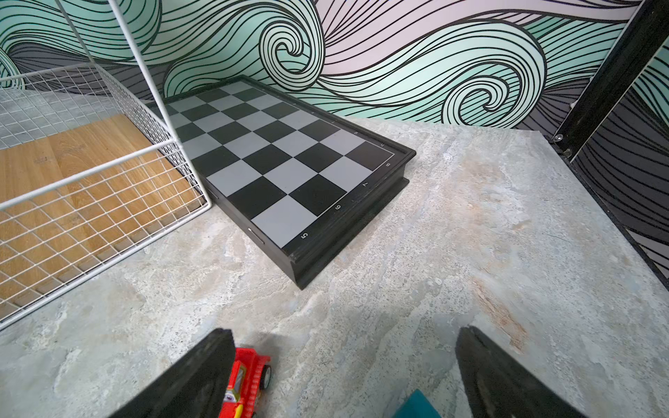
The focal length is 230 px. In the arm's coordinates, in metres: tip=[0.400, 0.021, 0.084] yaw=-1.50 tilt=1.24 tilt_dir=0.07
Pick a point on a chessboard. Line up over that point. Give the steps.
Chessboard: pixel (296, 171)
Spot straight below the gripper: (338, 387)
Gap right in the image ≈ -0.046 m
Gap up in the image ≈ 0.173 m
Image right, in the arm's axes = (cos(yaw), sin(yaw)) = (cos(-1.50), sin(-1.50)) = (0.071, -0.997)
Image up, in the arm's axes = (-sin(yaw), cos(yaw)) = (0.997, 0.071)
Move = gap right * image right + gap up * image up = -0.046 * (0.071, -0.997) + 0.173 * (0.997, 0.071) = (0.169, 0.058) m
Goal = tip + move = (0.400, 0.021) + (0.169, 0.058) = (0.569, 0.079) m
Distance to move = sqrt(0.169^2 + 0.058^2) = 0.179 m
Lined up to begin with (within 0.02 m)? 0.179 >= 0.02, so no
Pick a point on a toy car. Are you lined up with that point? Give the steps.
Toy car: pixel (252, 370)
Spot straight below the gripper: (338, 387)
Gap right in the image ≈ -0.055 m
Gap up in the image ≈ 0.004 m
Image right, in the arm's axes = (cos(yaw), sin(yaw)) = (cos(-1.50), sin(-1.50)) = (0.071, -0.997)
Image up, in the arm's axes = (-sin(yaw), cos(yaw)) = (0.997, 0.071)
Move = gap right * image right + gap up * image up = -0.055 * (0.071, -0.997) + 0.004 * (0.997, 0.071) = (0.000, 0.055) m
Goal = tip + move = (0.400, 0.021) + (0.000, 0.055) = (0.400, 0.076) m
Distance to move = sqrt(0.000^2 + 0.055^2) = 0.055 m
Lined up (within 0.02 m)? 0.055 >= 0.02, so no
